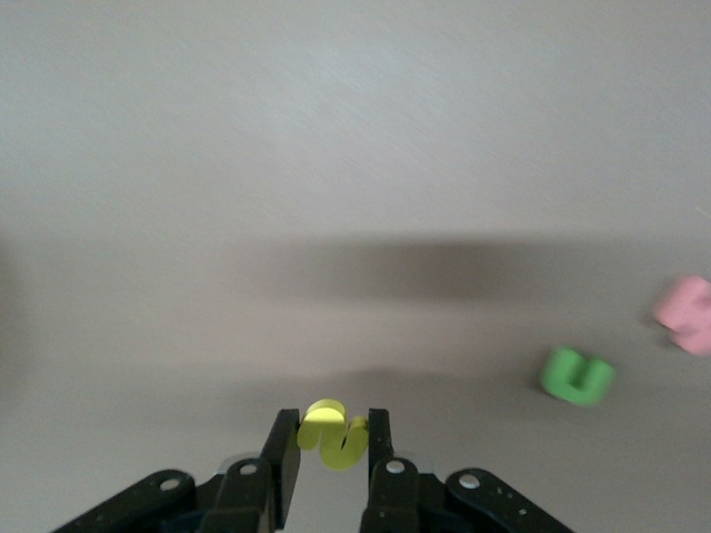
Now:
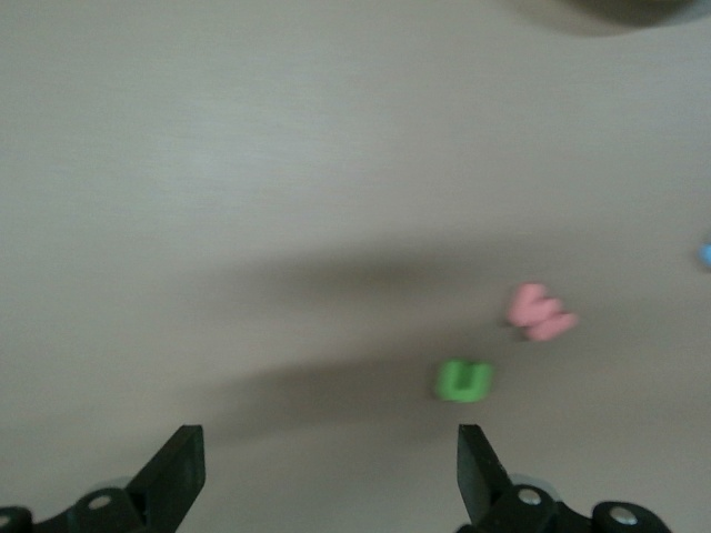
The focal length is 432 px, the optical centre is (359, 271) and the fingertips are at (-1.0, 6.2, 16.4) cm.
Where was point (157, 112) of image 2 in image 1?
out of view
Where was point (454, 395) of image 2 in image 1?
[561, 392]
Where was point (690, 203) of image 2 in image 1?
out of view
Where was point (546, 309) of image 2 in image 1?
[707, 316]
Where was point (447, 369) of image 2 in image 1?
[560, 357]
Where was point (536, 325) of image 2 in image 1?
[688, 333]
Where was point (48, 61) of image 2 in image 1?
out of view
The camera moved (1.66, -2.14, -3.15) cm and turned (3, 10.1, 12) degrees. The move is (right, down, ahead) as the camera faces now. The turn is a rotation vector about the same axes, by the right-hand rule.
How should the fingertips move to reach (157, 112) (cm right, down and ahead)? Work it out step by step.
Match in image 1: out of view, so can't triangulate
Depth ≈ 22.2 cm
Right of the camera = (x - centre x) × depth / focal length = (157 - 359) × 22.2 / 432 = -10.4 cm
Down from the camera = (y - centre y) × depth / focal length = (112 - 271) × 22.2 / 432 = -8.2 cm
From the fingertips = (right, down, depth) - fingertips = (-10.4, -8.2, 22.2) - (-1.0, 6.2, 16.4) = (-9.4, -14.4, 5.8) cm
If I closed now, would that point be between the fingertips? no
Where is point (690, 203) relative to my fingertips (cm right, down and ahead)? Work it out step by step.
Match in image 1: out of view, so can't triangulate
Depth ≈ 25.3 cm
Right of the camera ≈ 19.7 cm
Down from the camera ≈ -4.0 cm
From the fingertips = (right, down, depth) - fingertips = (19.7, -4.0, 25.3) - (-1.0, 6.2, 16.4) = (20.7, -10.2, 8.9) cm
If I closed now, would that point be between the fingertips? no
